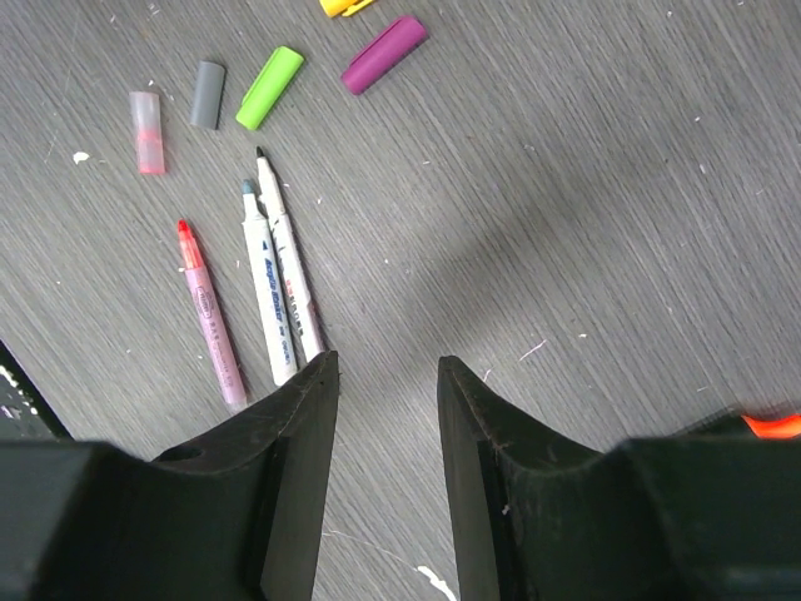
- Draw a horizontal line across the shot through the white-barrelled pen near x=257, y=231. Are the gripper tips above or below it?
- Below
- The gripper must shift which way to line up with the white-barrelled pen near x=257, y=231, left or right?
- Left
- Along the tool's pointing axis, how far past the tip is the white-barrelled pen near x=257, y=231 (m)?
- 0.104m
